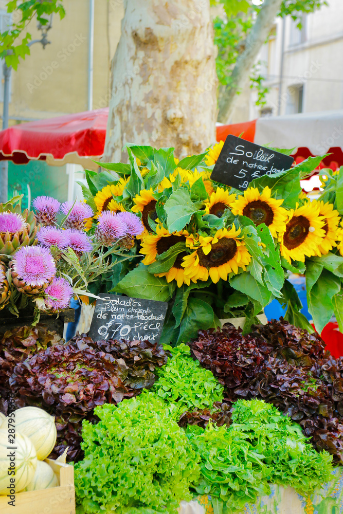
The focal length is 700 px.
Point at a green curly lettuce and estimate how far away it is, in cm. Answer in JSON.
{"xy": [186, 382], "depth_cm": 192.2}
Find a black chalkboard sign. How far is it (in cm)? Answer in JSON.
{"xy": [247, 163], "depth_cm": 230.5}
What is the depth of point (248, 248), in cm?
212.3
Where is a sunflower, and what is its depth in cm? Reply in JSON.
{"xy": [217, 256], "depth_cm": 215.6}
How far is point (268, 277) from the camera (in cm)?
214.5
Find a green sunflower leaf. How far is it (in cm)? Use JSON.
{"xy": [271, 261], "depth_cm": 213.9}
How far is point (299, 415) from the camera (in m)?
1.912
